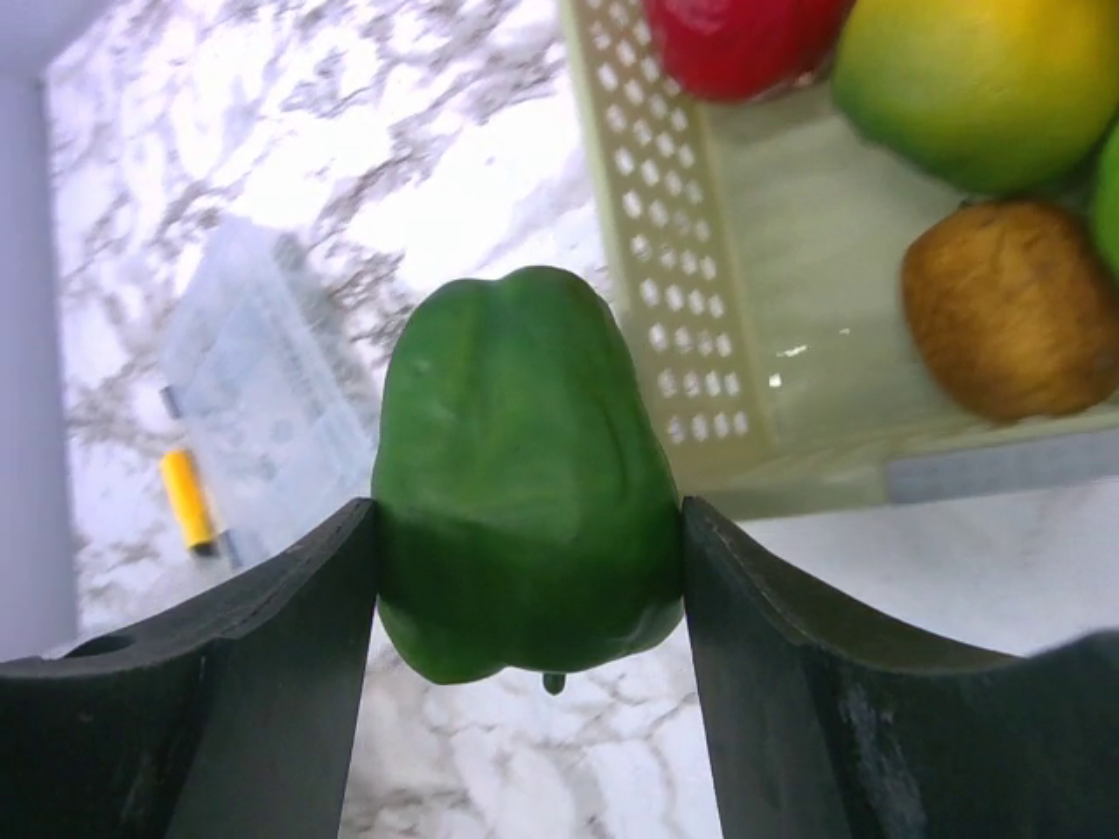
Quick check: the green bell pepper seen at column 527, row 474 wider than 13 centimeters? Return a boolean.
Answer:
False
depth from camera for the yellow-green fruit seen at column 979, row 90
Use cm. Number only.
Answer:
16.4
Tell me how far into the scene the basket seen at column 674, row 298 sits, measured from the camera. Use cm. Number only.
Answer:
22.1
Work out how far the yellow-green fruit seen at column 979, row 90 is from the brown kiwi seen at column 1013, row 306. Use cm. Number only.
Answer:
5.6
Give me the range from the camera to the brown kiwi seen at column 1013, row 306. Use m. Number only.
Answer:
0.182
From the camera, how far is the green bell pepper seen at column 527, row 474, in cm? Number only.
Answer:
13.1
